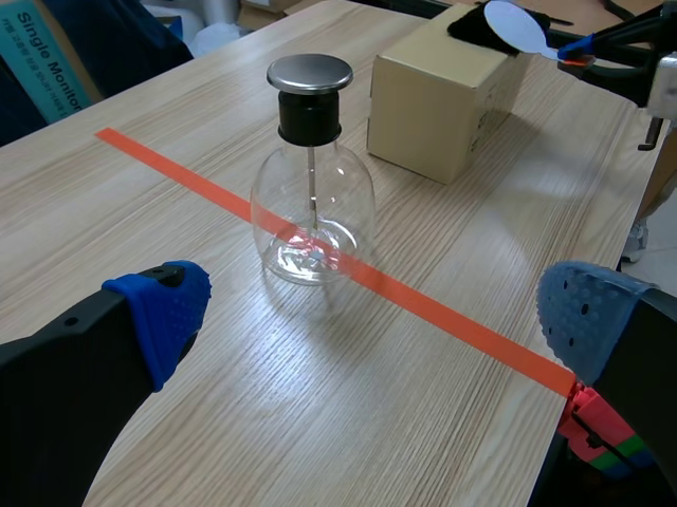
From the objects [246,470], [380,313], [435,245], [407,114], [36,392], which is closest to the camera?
[36,392]

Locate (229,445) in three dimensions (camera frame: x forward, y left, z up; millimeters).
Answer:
(250, 68, -110)

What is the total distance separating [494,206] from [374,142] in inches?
5.34

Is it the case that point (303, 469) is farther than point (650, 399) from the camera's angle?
Yes

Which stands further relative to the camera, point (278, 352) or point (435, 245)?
point (435, 245)

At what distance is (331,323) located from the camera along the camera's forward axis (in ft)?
1.002

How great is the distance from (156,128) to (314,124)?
313mm

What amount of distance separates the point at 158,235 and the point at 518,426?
31.8 cm

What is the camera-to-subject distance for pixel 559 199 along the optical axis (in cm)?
39.5

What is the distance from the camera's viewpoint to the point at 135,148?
1.478 feet

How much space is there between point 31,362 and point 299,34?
2.294 ft

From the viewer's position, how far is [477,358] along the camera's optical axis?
0.939 feet

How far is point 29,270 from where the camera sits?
13.33 inches

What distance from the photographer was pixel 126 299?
8.2 cm

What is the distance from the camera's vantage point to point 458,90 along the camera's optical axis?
34.2cm

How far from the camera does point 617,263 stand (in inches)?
13.52

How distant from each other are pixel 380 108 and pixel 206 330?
0.841ft

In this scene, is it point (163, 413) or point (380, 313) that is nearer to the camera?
point (163, 413)

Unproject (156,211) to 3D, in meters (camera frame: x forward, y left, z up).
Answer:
(0.384, 0.172, 0.047)

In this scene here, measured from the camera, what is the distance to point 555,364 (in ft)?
0.929

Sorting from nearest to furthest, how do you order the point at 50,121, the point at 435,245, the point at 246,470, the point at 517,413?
the point at 246,470 → the point at 517,413 → the point at 435,245 → the point at 50,121

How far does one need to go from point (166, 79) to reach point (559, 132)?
49.9 centimetres

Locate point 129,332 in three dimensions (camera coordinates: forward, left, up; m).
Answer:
(0.083, 0.043, -0.014)
